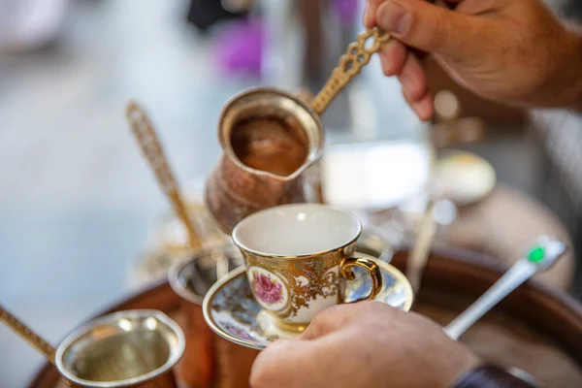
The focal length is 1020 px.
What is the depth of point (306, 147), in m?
0.58
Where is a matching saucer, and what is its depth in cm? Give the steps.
Location: (259, 325)
Endpoints: (205, 317), (408, 284)
Apparent size = sqrt((408 - 205)^2 + (317 - 284)^2) = 206 px
Actual size ≈ 11.1 cm
Depth = focal length * actual size / apparent size = 1020 * 11.1 / 206 = 55.0 cm
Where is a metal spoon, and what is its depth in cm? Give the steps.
Location: (508, 283)
Endpoints: (447, 335), (559, 241)
Apparent size = sqrt((559 - 447)^2 + (335 - 241)^2) = 146 px
Actual size ≈ 9.4 cm
Depth = focal length * actual size / apparent size = 1020 * 9.4 / 146 = 65.7 cm
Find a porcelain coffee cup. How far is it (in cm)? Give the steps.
Location: (300, 260)
Endpoints: (243, 256), (377, 266)
Apparent size = sqrt((377 - 243)^2 + (266 - 256)^2) = 134 px
Actual size ≈ 7.0 cm
Depth = focal length * actual size / apparent size = 1020 * 7.0 / 134 = 53.3 cm
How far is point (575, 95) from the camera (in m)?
0.72
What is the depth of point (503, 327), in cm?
68.0
